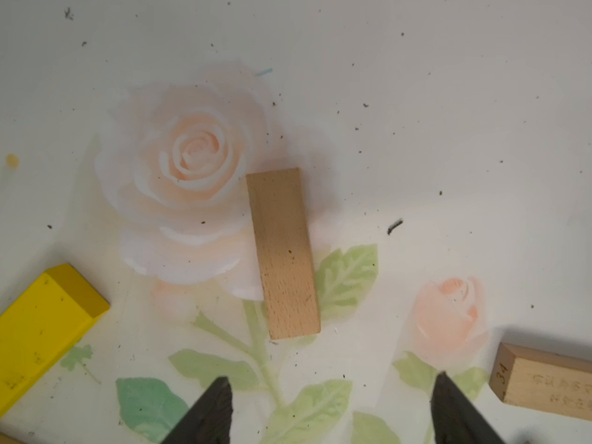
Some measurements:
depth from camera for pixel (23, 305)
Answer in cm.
Roughly 16.2cm.

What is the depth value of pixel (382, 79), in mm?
Roughly 151mm.

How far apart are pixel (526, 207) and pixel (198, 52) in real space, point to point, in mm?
Roughly 180mm.

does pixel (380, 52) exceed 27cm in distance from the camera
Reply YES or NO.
NO.

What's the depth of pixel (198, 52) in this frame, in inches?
Roughly 6.2in.

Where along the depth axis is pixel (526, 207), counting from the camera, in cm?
Roughly 15.2cm.

